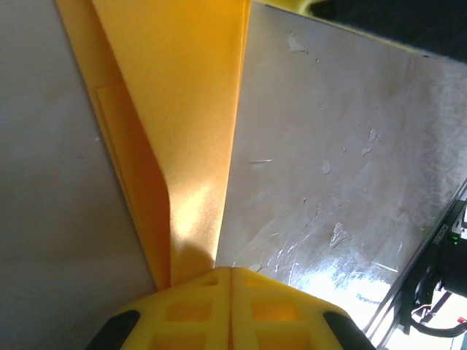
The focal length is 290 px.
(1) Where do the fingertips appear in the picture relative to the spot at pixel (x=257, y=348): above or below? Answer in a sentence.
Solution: In the picture, the fingertips are above the spot at pixel (x=257, y=348).
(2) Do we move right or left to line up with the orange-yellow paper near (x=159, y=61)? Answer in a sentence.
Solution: In this image, the orange-yellow paper near (x=159, y=61) sits on the gripper's left.
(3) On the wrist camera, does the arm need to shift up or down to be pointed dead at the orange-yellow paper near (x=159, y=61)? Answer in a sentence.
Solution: In the wrist camera frame, the gripper points at the orange-yellow paper near (x=159, y=61) by going up.
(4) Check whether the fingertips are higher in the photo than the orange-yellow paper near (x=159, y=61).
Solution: No.
